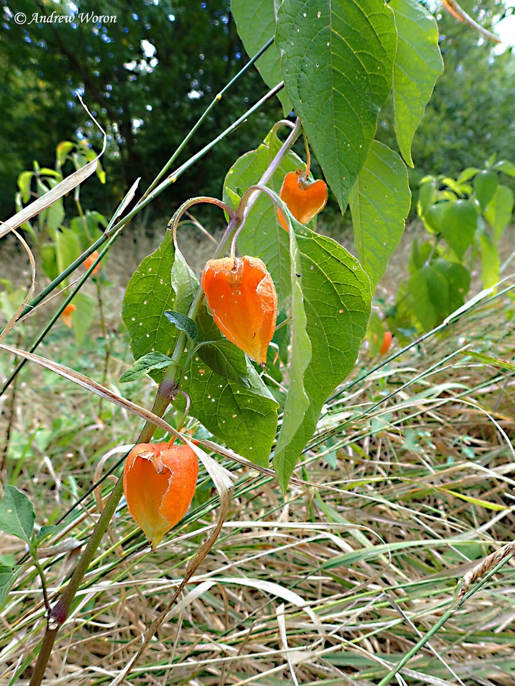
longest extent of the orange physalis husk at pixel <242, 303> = 5 centimeters.
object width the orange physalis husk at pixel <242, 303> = 3 centimeters.
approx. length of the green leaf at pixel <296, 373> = 11 centimeters.
